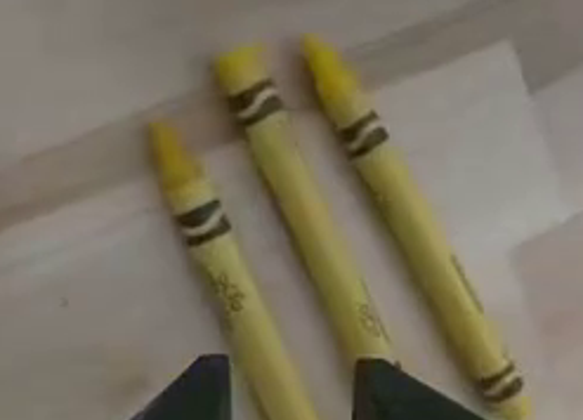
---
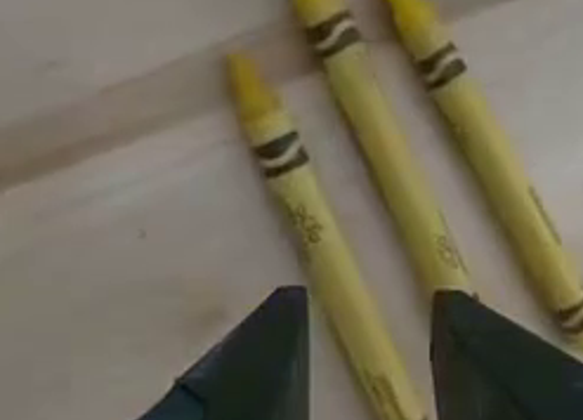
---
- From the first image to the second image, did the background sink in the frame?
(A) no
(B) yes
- A
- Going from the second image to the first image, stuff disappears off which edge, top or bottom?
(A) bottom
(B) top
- A
